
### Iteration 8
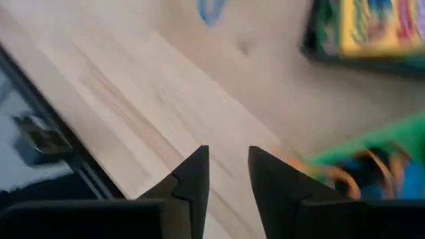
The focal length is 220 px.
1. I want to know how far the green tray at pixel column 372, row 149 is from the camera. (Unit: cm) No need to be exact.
17 centimeters
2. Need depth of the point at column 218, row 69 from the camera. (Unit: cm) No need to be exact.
26 centimeters

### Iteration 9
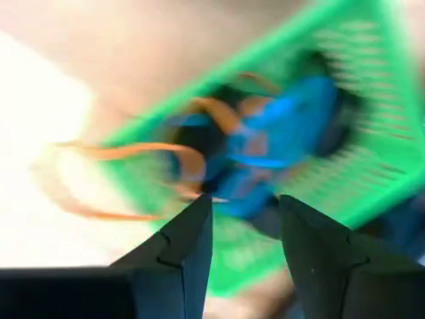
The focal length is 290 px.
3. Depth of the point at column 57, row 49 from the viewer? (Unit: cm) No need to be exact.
17 centimeters
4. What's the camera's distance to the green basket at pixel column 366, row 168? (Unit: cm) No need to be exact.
18 centimeters
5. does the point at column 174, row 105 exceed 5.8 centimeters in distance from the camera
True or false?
true
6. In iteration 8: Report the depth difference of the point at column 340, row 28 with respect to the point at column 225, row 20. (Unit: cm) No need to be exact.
-7 centimeters
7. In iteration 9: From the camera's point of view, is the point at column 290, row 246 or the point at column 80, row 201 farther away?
the point at column 80, row 201
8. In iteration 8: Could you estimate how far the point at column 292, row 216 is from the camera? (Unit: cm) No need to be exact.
6 centimeters
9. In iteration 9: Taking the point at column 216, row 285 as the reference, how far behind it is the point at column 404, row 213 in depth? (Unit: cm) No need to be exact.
3 centimeters
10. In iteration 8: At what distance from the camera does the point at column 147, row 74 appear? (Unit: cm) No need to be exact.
29 centimeters
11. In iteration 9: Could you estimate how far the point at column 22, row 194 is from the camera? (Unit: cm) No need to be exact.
20 centimeters
